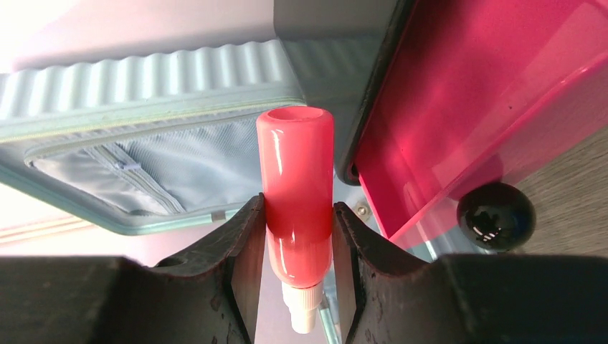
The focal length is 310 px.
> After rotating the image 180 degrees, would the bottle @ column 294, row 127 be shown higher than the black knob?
no
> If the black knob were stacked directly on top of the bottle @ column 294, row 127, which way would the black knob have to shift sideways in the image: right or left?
left
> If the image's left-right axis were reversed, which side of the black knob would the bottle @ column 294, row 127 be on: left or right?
right
